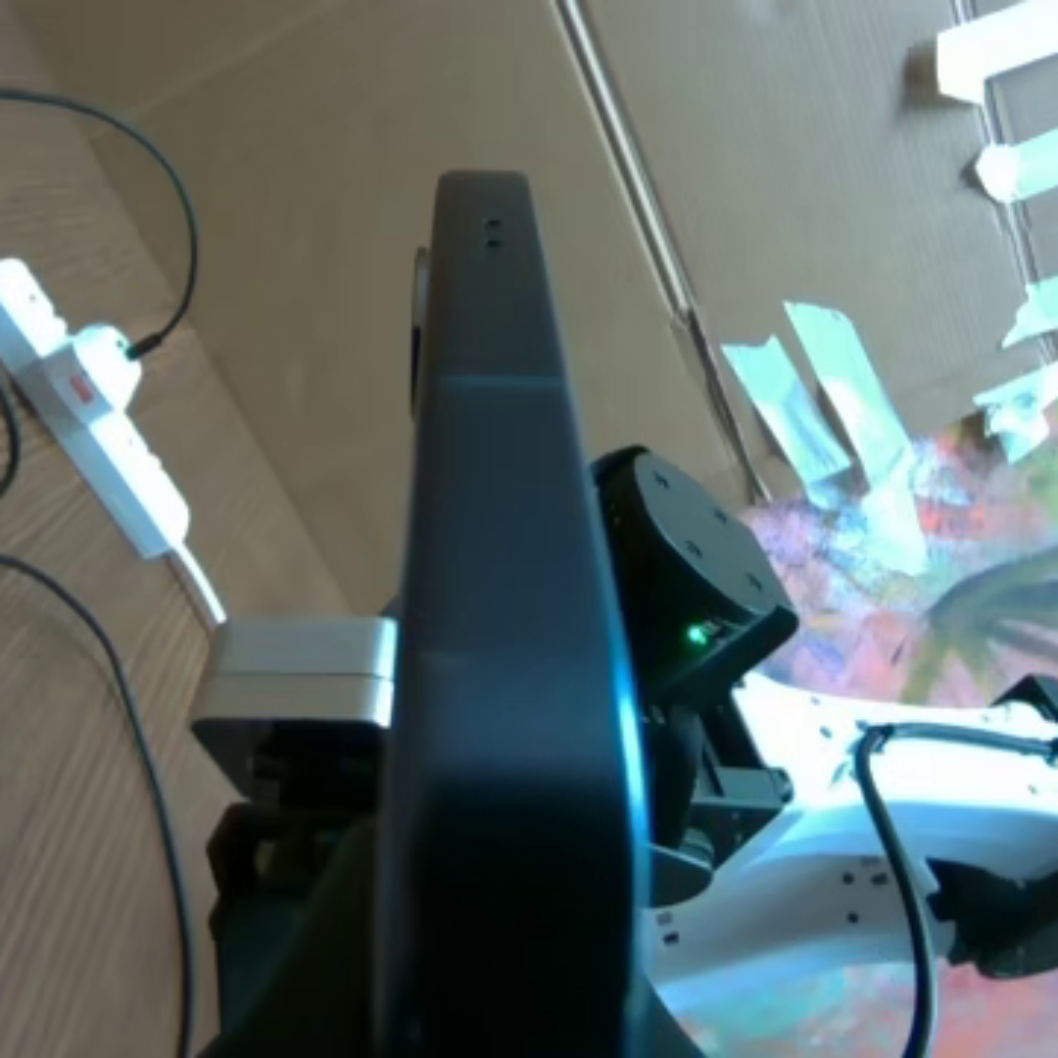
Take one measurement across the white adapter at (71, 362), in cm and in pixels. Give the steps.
Physical span ≈ 20.0 cm
Edge pixels: (0, 262), (186, 523)
Span in pixels = √((186 − 0)² + (523 − 262)²) = 320 px
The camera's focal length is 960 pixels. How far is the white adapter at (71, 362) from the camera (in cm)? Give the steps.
Distance = focal length × physical span / span in pixels = 960 × 20.0 / 320 = 60.0 cm
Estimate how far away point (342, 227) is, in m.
0.897
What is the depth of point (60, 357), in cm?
56.4
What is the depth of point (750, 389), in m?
0.945
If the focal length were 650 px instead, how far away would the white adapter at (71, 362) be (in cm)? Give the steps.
Distance = focal length × physical span / span in pixels = 650 × 20.0 / 320 = 40.6 cm
